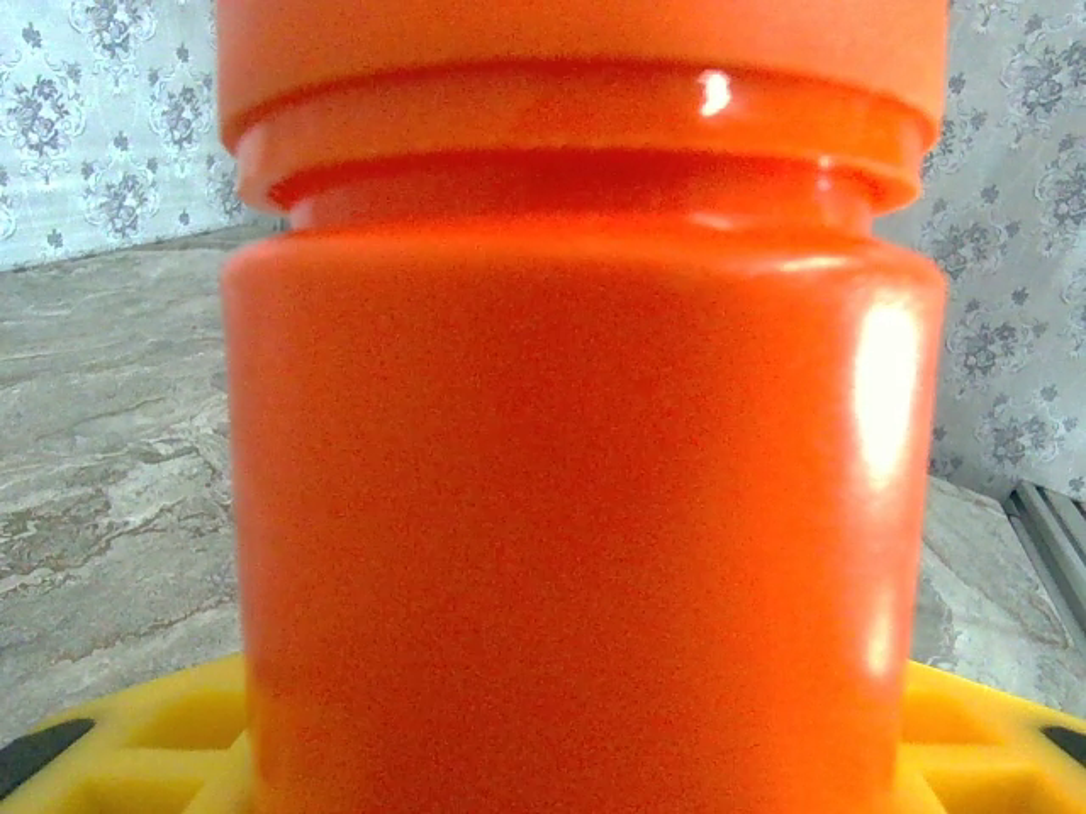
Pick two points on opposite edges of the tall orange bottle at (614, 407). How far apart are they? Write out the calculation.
Actual size: about 5.5 cm
Edges: (231, 407), (930, 407)
Size in the image = 930 - 231 = 699 px
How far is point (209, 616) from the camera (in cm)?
25.3
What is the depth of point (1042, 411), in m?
0.554
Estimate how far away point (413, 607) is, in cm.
4.7
